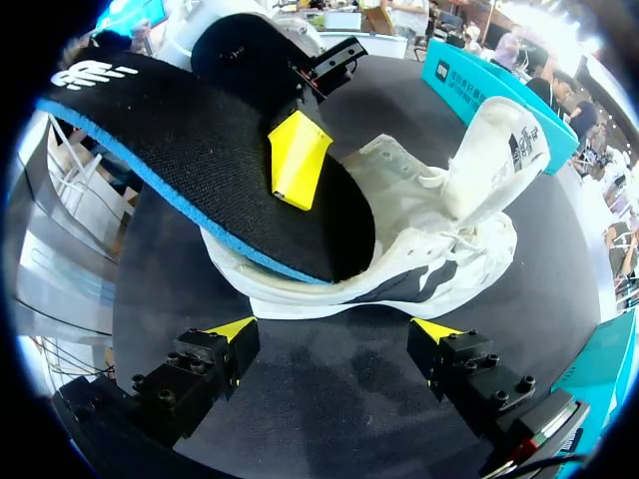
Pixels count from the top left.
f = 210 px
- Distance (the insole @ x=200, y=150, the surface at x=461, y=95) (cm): 48.9
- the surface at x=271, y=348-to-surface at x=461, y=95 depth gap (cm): 12.4
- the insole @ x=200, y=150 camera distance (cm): 5.2
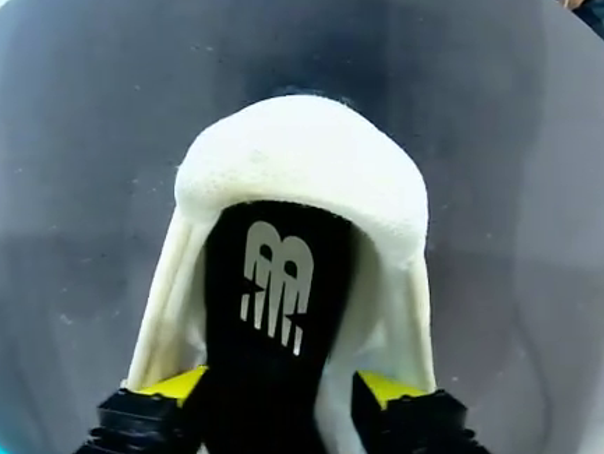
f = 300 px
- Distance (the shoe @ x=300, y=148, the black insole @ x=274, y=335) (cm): 8.7
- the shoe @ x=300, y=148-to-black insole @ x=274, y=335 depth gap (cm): 5.2
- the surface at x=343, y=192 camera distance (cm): 7.5
